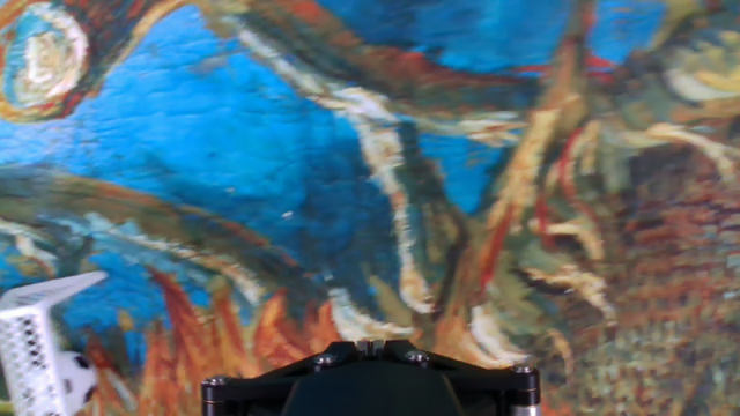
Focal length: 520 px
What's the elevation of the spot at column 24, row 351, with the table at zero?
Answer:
approximately 2.1 inches
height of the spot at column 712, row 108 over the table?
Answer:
approximately 0.0 inches
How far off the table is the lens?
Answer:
approximately 11.8 inches
